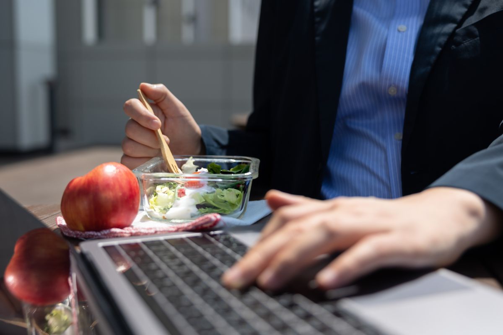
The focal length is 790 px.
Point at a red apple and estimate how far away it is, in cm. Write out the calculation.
Pixel: (101, 198)
Edge pixels: (63, 215), (137, 183)
Apparent size = sqrt((137 - 63)^2 + (215 - 183)^2) = 81 px
True size: about 8.7 cm
Distance from the camera = focal length * true size / apparent size = 790 * 8.7 / 81 = 84.9 cm
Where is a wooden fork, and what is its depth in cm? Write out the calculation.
Pixel: (161, 140)
Edge pixels: (139, 89), (175, 173)
Apparent size = sqrt((175 - 139)^2 + (173 - 89)^2) = 91 px
True size: about 11.3 cm
Distance from the camera = focal length * true size / apparent size = 790 * 11.3 / 91 = 98.1 cm
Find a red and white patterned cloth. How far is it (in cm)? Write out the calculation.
Pixel: (141, 228)
Edge pixels: (62, 233), (220, 219)
Apparent size = sqrt((220 - 62)^2 + (233 - 219)^2) = 159 px
True size: about 16.7 cm
Distance from the camera = focal length * true size / apparent size = 790 * 16.7 / 159 = 83.0 cm
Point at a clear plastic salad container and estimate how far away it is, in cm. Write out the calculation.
Pixel: (196, 186)
Edge pixels: (141, 193), (257, 176)
Apparent size = sqrt((257 - 141)^2 + (193 - 176)^2) = 117 px
True size: about 13.6 cm
Distance from the camera = focal length * true size / apparent size = 790 * 13.6 / 117 = 91.8 cm
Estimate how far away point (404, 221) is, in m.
0.671
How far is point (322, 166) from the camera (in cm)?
110.3
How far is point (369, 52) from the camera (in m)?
1.086
